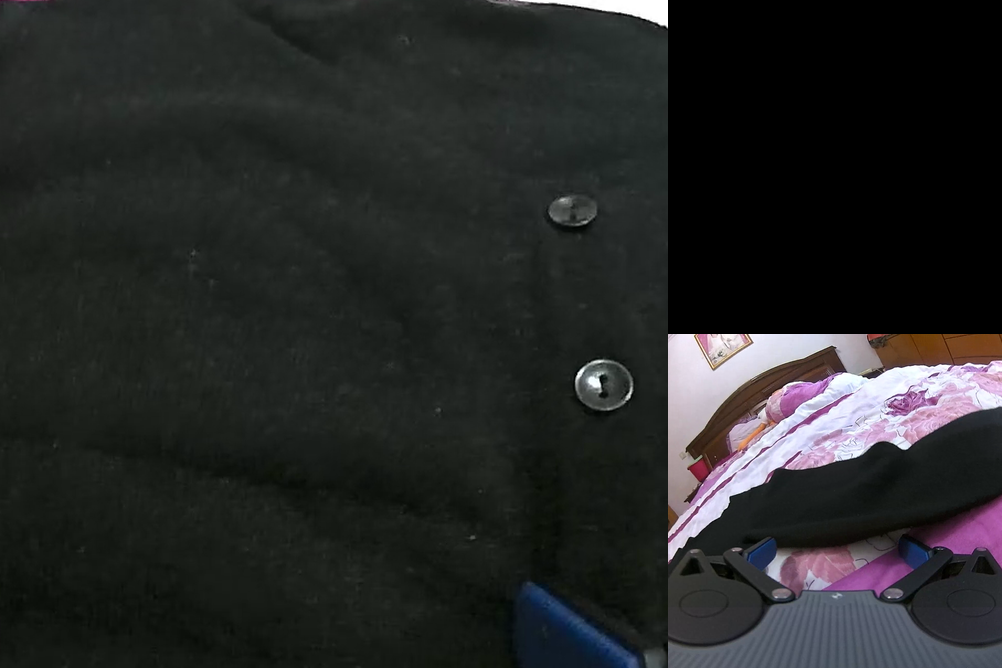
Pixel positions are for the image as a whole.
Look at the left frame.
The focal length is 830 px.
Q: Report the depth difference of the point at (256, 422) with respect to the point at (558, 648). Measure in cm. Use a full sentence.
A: How much farther the point at (256, 422) is than the point at (558, 648) from the camera: 3.9 centimeters.
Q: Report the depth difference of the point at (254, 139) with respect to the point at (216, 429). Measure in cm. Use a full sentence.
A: How much farther the point at (254, 139) is than the point at (216, 429) from the camera: 6.2 centimeters.
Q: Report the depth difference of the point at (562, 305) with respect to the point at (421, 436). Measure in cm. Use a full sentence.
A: How much farther the point at (562, 305) is than the point at (421, 436) from the camera: 2.7 centimeters.
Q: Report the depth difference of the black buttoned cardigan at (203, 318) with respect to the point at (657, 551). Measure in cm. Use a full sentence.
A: How much farther the black buttoned cardigan at (203, 318) is than the point at (657, 551) from the camera: 3.2 centimeters.
